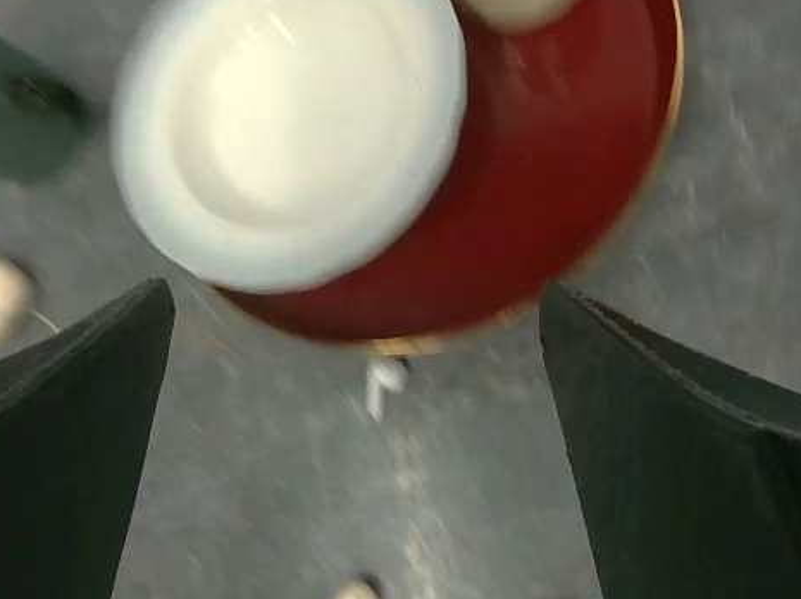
Q: In which lateral direction, left or right, does the white plate near <291, 98> sit relative to the gripper?
Options: left | right
A: left
Q: What's the left-right separation from the fingertips to the red tray near <571, 98>?
Options: 11 centimeters to the right | 11 centimeters to the left
A: 11 centimeters to the right
Q: Along the approach vector, what's the offset from the TCP to the red tray near <571, 98>?
Options: 6 centimeters | 11 centimeters | 18 centimeters
A: 18 centimeters
